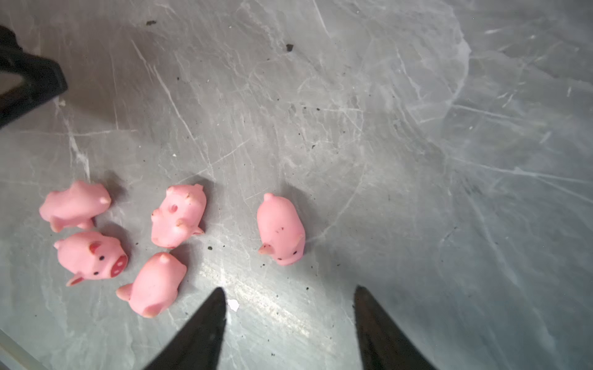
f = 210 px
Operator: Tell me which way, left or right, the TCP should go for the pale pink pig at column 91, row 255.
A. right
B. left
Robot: B
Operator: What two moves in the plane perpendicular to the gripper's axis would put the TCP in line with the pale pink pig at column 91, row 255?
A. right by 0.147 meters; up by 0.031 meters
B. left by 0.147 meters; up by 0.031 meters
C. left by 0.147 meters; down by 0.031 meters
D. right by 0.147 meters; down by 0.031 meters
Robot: C
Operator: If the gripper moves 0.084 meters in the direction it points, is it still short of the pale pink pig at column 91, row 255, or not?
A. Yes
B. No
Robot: B
